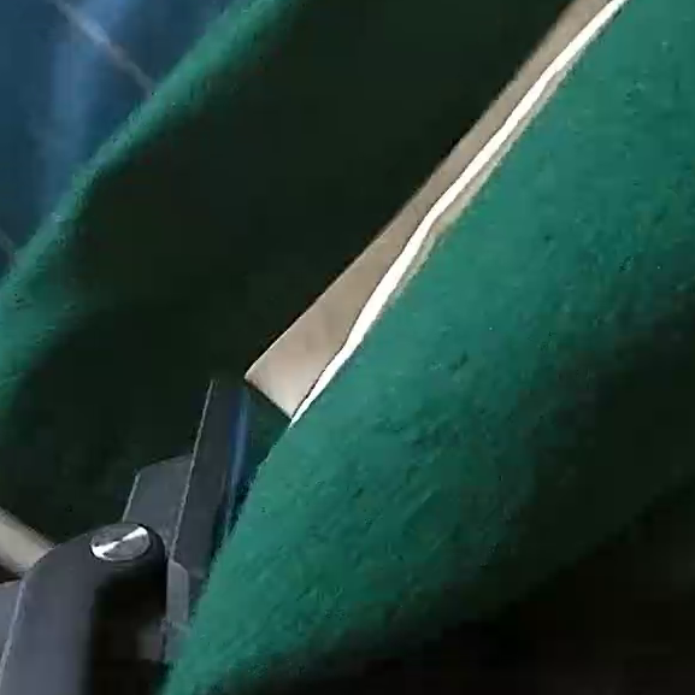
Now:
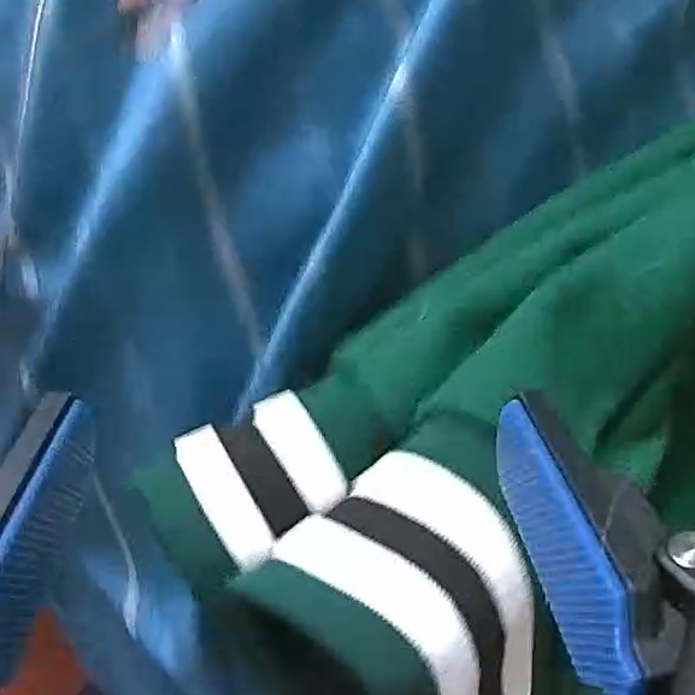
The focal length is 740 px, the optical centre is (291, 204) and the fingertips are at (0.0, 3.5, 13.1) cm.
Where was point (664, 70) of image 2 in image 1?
out of view
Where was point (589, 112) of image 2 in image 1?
[129, 39]
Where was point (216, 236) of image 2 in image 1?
out of view
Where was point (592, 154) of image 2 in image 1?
[153, 66]
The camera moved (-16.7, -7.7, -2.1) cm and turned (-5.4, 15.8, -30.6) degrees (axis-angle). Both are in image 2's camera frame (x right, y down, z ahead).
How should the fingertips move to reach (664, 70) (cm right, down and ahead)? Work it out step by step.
In image 1: out of view, so can't triangulate
Depth ≈ 24.7 cm
Right of the camera ≈ 13.9 cm
Down from the camera ≈ -5.0 cm
Offset = (right, down, depth) - fingertips = (13.9, -5.0, 24.7) - (0.0, 3.5, 13.1) = (13.9, -8.5, 11.6) cm
Between the fingers? no
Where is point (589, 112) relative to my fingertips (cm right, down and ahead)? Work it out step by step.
In image 1: (129, 39)
Lens distortion: significant, but it mostly cancels in the depth
Without the rotation = (129, 39) rotated by (5.4, -15.8, 30.6) degrees = (42, -176)
Shift in x = 42 - 589 = -547 px
Pixels from centre = 42 - 291 = -249 px
Depth = (focal length × move right - pixels from centre × move ahead) / shift = (740 × (-16.7) - (-249) × (-2.1)) / (-547) = (-12358 - 522.9) / (-547) = -12880.9 / (-547) = 23.5 cm
Right of the camera ≈ 10.1 cm
Down from the camera ≈ -3.1 cm
Offset = (right, down, depth) - fingertips = (10.1, -3.1, 23.5) - (0.0, 3.5, 13.1) = (10.1, -6.6, 10.4) cm
Between the fingers? no
